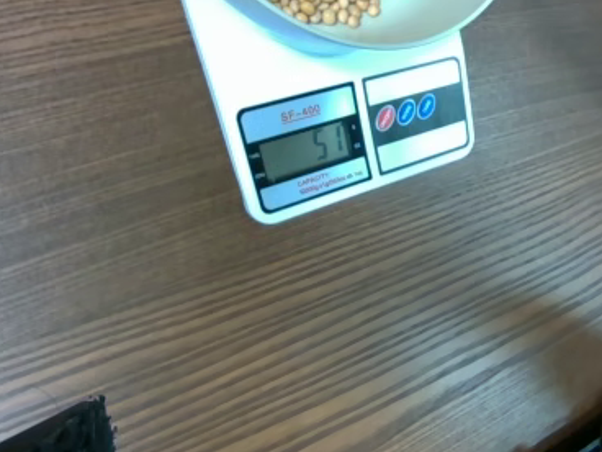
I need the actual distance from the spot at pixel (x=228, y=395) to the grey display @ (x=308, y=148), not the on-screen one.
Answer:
Somewhere around 14.6 centimeters.
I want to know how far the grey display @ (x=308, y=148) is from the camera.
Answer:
The camera is 28.9 centimeters from the grey display @ (x=308, y=148).
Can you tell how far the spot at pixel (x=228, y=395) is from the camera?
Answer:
Depth: 30.4 centimeters.
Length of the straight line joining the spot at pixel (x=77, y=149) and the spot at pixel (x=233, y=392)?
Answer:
~15.1 centimeters
